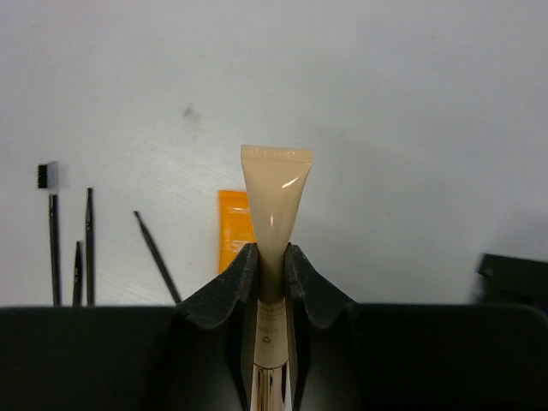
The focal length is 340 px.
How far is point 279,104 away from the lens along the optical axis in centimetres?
33.0

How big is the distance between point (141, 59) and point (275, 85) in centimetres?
13.4

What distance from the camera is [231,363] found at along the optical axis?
2.39 inches

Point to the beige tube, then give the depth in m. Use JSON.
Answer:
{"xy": [276, 197], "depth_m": 0.132}

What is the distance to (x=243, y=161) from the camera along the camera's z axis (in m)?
0.138

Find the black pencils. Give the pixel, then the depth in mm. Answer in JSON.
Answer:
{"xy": [90, 241], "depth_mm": 310}

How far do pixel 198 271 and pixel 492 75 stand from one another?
355mm

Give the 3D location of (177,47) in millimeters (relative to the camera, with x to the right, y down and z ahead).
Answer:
(-92, -155, 331)

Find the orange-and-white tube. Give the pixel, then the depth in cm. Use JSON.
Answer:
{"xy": [232, 226], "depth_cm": 30.3}

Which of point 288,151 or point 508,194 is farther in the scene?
point 508,194

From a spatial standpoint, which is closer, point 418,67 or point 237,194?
point 237,194

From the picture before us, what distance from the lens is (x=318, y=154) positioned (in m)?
0.327

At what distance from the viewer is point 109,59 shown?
1.075ft

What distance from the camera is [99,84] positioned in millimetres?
325

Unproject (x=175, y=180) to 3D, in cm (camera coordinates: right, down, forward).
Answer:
(-9.0, -2.3, 31.9)

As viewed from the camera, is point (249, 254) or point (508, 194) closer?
point (249, 254)

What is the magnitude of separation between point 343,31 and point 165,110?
0.642ft

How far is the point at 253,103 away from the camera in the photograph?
32.9 cm

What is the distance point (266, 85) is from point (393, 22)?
148mm

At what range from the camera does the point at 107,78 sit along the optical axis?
326mm
